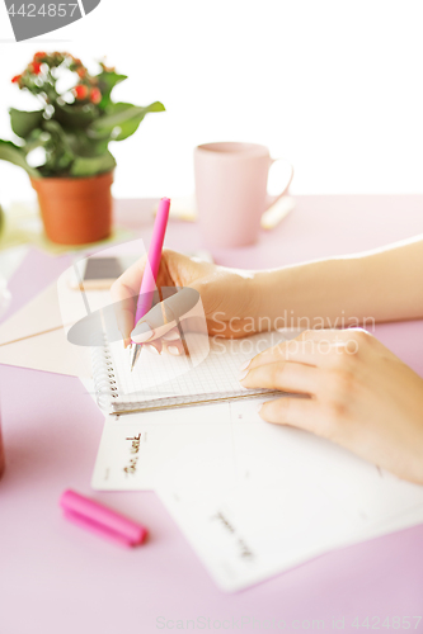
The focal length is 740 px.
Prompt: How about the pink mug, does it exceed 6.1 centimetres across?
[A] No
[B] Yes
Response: [B] Yes

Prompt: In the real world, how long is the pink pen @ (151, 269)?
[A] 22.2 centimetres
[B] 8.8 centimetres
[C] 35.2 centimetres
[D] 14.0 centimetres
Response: [D] 14.0 centimetres

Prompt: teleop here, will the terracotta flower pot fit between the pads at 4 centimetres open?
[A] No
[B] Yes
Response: [A] No

